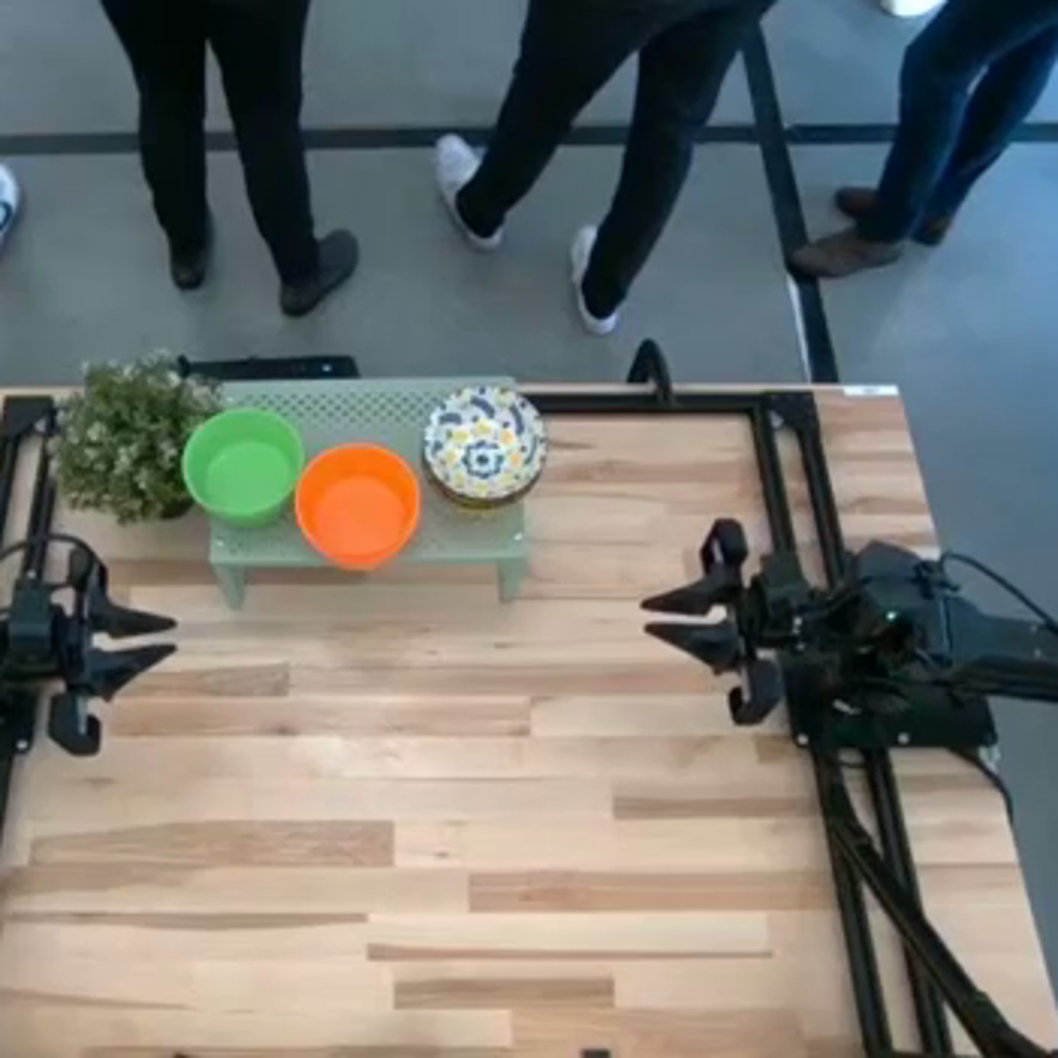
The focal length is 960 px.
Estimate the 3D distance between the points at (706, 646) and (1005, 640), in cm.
26.1
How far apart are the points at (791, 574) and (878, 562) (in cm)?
6.9
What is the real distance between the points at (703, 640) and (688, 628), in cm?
2.1
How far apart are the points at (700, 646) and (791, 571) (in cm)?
10.9
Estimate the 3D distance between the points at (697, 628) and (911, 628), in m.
0.178
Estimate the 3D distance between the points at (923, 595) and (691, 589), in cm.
18.6
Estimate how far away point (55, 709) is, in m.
0.799
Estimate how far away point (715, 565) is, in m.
0.874
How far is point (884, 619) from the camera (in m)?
0.794
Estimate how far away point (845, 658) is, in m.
0.917
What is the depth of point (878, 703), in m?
0.926
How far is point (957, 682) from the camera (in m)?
0.910
